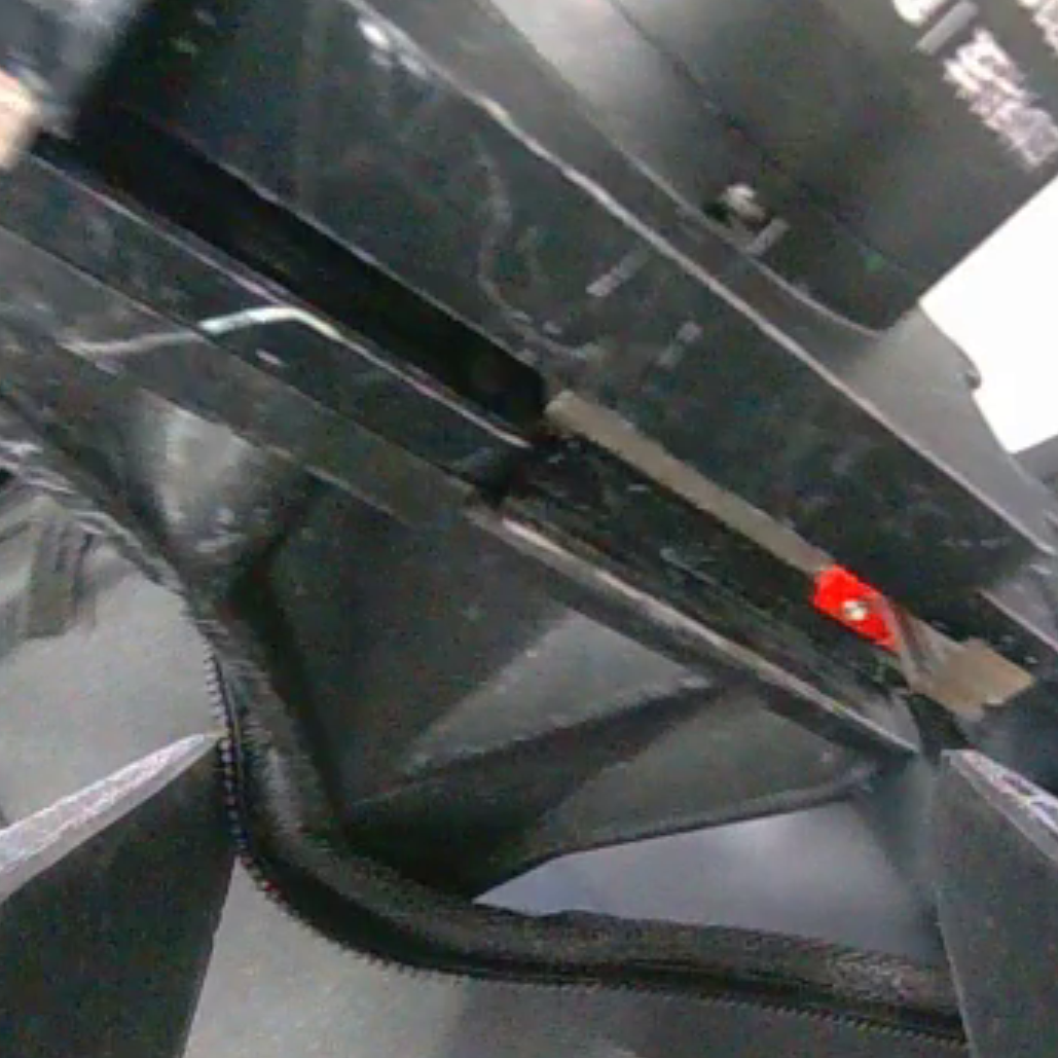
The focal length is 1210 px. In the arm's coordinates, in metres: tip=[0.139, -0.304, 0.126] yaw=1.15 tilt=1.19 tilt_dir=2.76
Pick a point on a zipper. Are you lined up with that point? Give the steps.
Zipper: pixel (235, 751)
Spot straight below the gripper: (583, 771)
Gap right in the picture ≈ -0.037 m
Gap up in the picture ≈ -0.001 m
Picture right, in the arm's axes = (cos(yaw), sin(yaw)) = (cos(1.15), sin(1.15)) = (0.408, 0.913)
Picture up, in the arm's axes = (-sin(yaw), cos(yaw)) = (-0.913, 0.408)
Move = gap right * picture right + gap up * picture up = -0.037 * (0.408, 0.913) + (-0.001) * (-0.913, 0.408) = (-0.014, -0.034) m
New position = tip + move = (0.139, -0.304) + (-0.014, -0.034) = (0.125, -0.338) m
Length of the move = sqrt((-0.014)^2 + (-0.034)^2) = 0.037 m
Lined up (within 0.02 m)? 0.037 >= 0.02, so no
